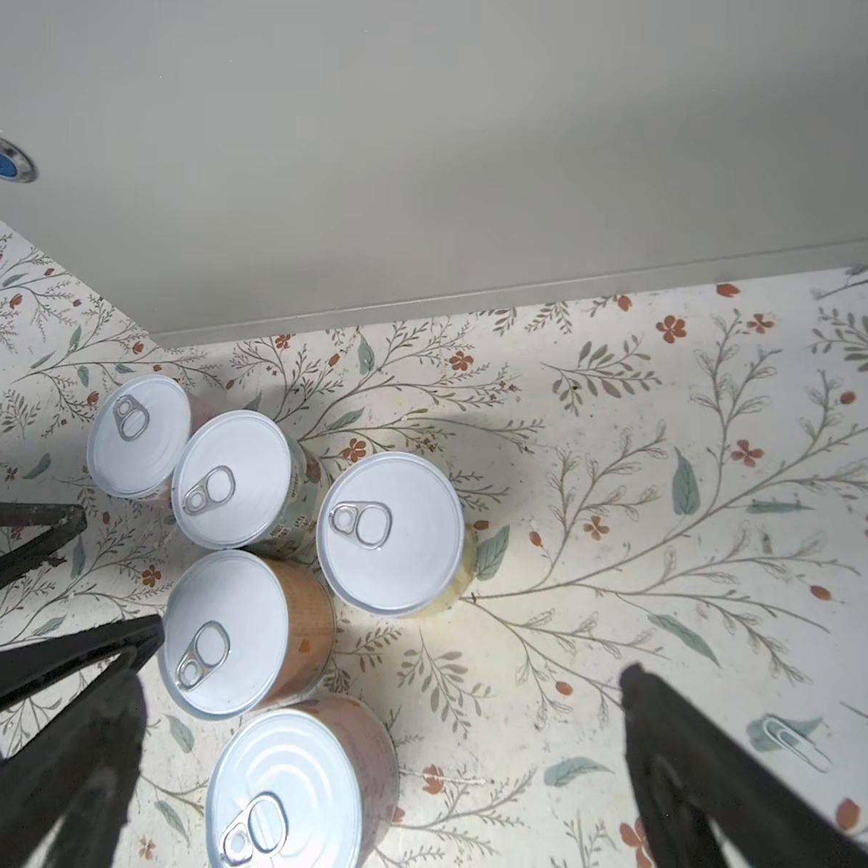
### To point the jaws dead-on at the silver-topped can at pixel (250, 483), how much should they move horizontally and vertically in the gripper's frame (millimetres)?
73 millimetres to the left and 62 millimetres down

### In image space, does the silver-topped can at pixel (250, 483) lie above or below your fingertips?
Above

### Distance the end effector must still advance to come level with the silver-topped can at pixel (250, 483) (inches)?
Around 6.5 inches

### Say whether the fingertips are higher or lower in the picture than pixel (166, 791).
Higher

